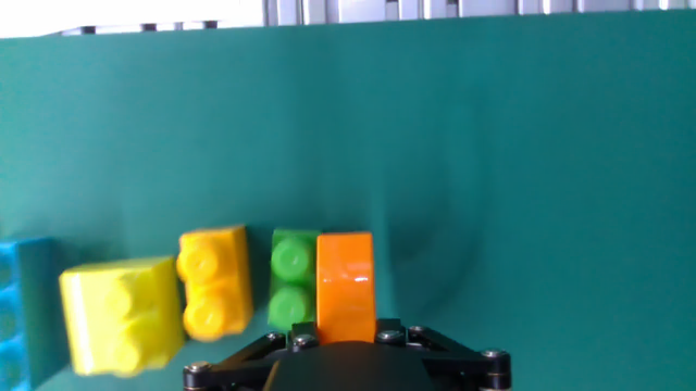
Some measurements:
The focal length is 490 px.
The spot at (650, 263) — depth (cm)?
34.2cm

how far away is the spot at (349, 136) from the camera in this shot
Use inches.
13.0in

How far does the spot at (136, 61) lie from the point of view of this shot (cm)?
32.3cm

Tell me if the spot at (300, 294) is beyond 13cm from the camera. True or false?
true

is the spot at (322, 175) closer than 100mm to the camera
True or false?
false

